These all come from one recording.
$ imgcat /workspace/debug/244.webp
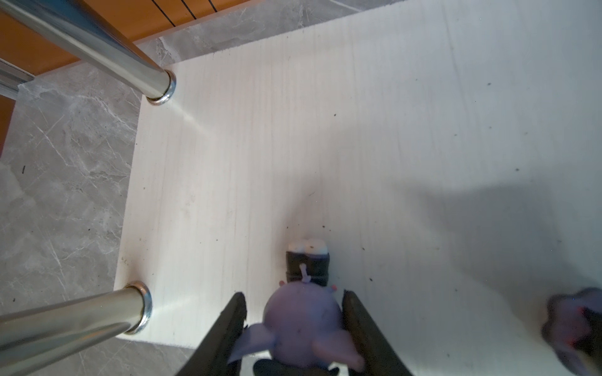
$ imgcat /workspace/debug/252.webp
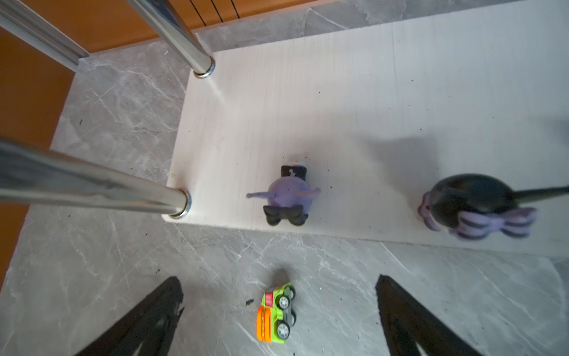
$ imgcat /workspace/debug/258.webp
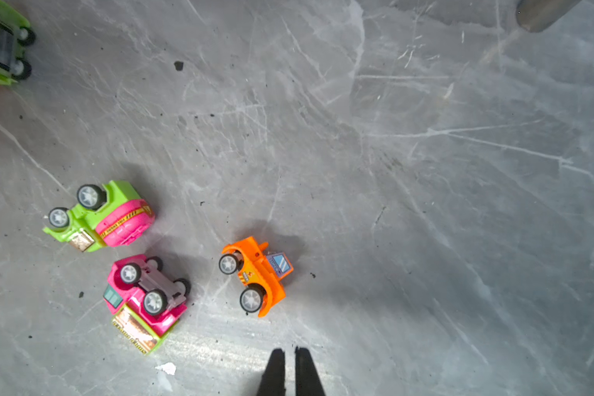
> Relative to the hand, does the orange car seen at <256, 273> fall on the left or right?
Left
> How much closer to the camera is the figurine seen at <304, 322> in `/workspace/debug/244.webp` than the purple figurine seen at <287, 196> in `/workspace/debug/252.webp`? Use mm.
64mm
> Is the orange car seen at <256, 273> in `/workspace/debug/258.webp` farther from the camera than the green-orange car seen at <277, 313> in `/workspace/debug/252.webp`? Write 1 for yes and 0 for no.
0
